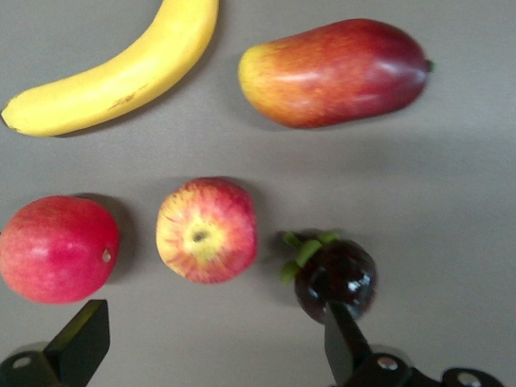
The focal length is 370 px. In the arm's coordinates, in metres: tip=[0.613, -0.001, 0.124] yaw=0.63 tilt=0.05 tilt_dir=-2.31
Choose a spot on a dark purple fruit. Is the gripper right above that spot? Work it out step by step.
Dark purple fruit: pixel (337, 278)
Spot straight below the gripper: (229, 270)
Offset right in the picture ≈ 0.070 m
Offset up in the picture ≈ -0.010 m
Picture right, in the arm's axes = (cos(yaw), sin(yaw)) = (cos(0.63), sin(0.63)) = (0.808, 0.589)
Picture up, in the arm's axes = (-sin(yaw), cos(yaw)) = (-0.589, 0.808)
Move = offset right × picture right + offset up × picture up = 0.070 × (0.808, 0.589) + (-0.010) × (-0.589, 0.808) = (0.062, 0.033) m
Goal = tip + move = (0.613, -0.001) + (0.062, 0.033) = (0.675, 0.032) m
Length of the move = √(0.062² + 0.033²) = 0.070 m
Lined up (within 0.02 m)? 0.070 ≥ 0.02, so no
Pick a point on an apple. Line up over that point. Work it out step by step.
Apple: pixel (206, 230)
Spot straight below the gripper: (229, 270)
Offset right in the picture ≈ -0.013 m
Offset up in the picture ≈ 0.026 m
Picture right, in the arm's axes = (cos(yaw), sin(yaw)) = (cos(0.63), sin(0.63)) = (0.808, 0.589)
Picture up, in the arm's axes = (-sin(yaw), cos(yaw)) = (-0.589, 0.808)
Move = offset right × picture right + offset up × picture up = -0.013 × (0.808, 0.589) + 0.026 × (-0.589, 0.808) = (-0.026, 0.013) m
Goal = tip + move = (0.613, -0.001) + (-0.026, 0.013) = (0.587, 0.012) m
Length of the move = √((-0.026)² + 0.013²) = 0.029 m
Lined up to begin with (within 0.02 m)? 0.029 ≥ 0.02, so no
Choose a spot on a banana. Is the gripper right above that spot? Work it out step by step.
Banana: pixel (123, 64)
Spot straight below the gripper: (229, 270)
Offset right in the picture ≈ -0.068 m
Offset up in the picture ≈ 0.134 m
Picture right, in the arm's axes = (cos(yaw), sin(yaw)) = (cos(0.63), sin(0.63)) = (0.808, 0.589)
Picture up, in the arm's axes = (-sin(yaw), cos(yaw)) = (-0.589, 0.808)
Move = offset right × picture right + offset up × picture up = -0.068 × (0.808, 0.589) + 0.134 × (-0.589, 0.808) = (-0.134, 0.068) m
Goal = tip + move = (0.613, -0.001) + (-0.134, 0.068) = (0.479, 0.067) m
Length of the move = √((-0.134)² + 0.068²) = 0.150 m
Lined up (within 0.02 m)? 0.150 ≥ 0.02, so no
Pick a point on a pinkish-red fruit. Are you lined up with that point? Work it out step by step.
Pinkish-red fruit: pixel (57, 249)
Spot straight below the gripper: (229, 270)
Offset right in the picture ≈ -0.108 m
Offset up in the picture ≈ 0.015 m
Picture right, in the arm's axes = (cos(yaw), sin(yaw)) = (cos(0.63), sin(0.63)) = (0.808, 0.589)
Picture up, in the arm's axes = (-sin(yaw), cos(yaw)) = (-0.589, 0.808)
Move = offset right × picture right + offset up × picture up = -0.108 × (0.808, 0.589) + 0.015 × (-0.589, 0.808) = (-0.096, -0.051) m
Goal = tip + move = (0.613, -0.001) + (-0.096, -0.051) = (0.517, -0.052) m
Length of the move = √((-0.096)² + (-0.051)²) = 0.109 m
Lined up (within 0.02 m)? 0.109 ≥ 0.02, so no
